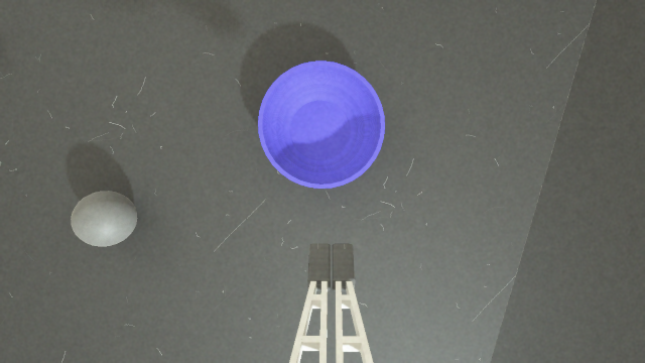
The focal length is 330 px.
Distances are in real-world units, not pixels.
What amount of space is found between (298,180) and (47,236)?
0.200 m

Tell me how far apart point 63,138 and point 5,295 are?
0.422 ft

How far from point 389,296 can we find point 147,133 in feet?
0.769

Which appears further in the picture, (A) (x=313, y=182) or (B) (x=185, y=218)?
(B) (x=185, y=218)

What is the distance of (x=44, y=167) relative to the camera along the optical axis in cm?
25.2

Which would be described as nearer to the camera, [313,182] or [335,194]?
[313,182]

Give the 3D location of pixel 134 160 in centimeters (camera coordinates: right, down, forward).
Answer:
(-14.7, -1.6, 25.6)

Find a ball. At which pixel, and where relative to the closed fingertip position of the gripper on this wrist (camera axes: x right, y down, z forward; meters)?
[104,218], offset (-0.150, -0.007, 0.067)

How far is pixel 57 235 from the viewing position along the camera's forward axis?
0.254 metres

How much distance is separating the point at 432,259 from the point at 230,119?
20.2 cm

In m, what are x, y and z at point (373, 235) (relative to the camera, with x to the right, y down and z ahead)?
(0.042, 0.044, 0.270)

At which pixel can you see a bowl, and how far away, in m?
[321,124], 0.262 m

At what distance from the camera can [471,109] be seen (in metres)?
0.274

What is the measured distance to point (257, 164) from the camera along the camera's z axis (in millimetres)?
263

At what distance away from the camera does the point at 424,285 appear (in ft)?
0.899

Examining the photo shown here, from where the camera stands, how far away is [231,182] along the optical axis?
10.30 inches

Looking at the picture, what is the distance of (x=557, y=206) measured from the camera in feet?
3.717

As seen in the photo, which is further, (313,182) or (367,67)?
(367,67)

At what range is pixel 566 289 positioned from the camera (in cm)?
114.1
